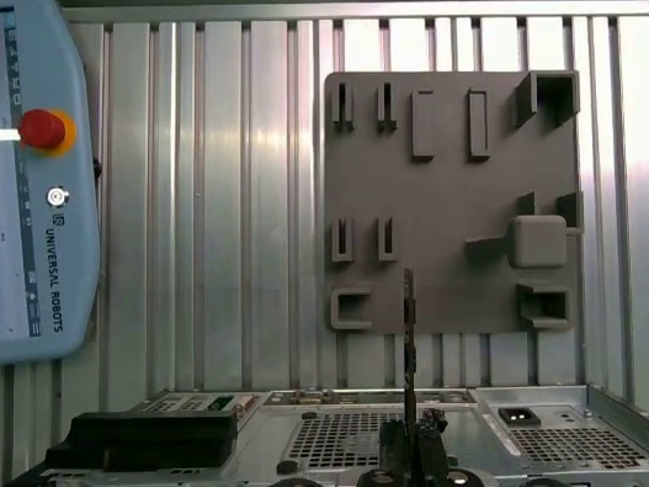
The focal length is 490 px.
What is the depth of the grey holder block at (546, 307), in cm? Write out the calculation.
Real size ≈ 3.8 cm
Edges: (519, 307), (568, 307)
Size in pixels = 568 - 519 = 49 px
Depth = focal length × real size / size in pixels = 490 × 3.8 / 49 = 38.0 cm
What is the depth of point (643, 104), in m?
0.414
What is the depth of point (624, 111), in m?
0.414
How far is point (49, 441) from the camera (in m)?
0.396
